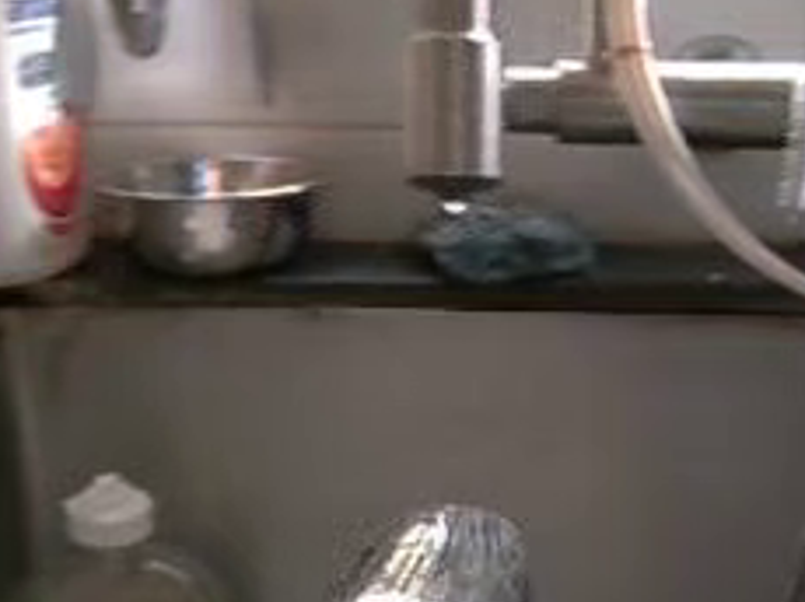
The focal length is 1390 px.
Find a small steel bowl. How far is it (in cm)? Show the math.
Pixel: (201, 215)
Edges: (131, 218), (309, 218)
Span in pixels = 309 − 131 = 178 px
Actual span ≈ 6.6 cm
Distance = focal length × actual span ÷ span in pixels = 1390 × 6.6 ÷ 178 = 51.5 cm
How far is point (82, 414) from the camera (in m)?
0.53
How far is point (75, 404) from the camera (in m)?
0.53
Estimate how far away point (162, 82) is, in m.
0.54
